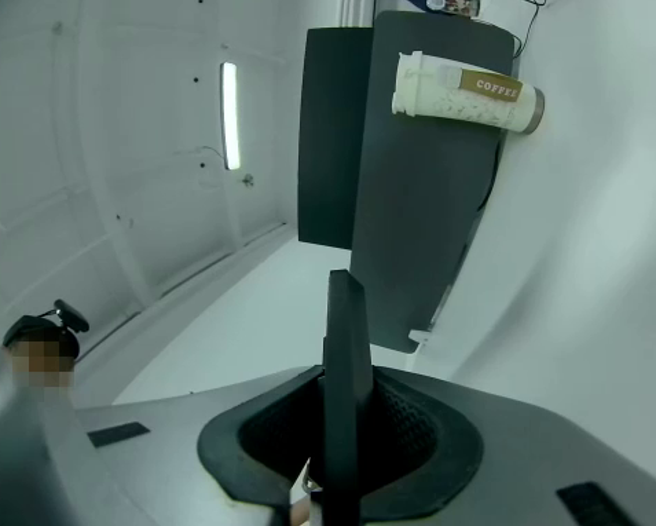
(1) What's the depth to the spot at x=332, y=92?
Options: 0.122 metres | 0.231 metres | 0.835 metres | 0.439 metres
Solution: 0.439 metres
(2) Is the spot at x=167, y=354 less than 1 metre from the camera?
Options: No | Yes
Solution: No
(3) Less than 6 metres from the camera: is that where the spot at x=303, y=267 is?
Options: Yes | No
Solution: Yes
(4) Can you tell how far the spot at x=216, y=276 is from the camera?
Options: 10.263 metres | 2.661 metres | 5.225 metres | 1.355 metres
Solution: 2.661 metres
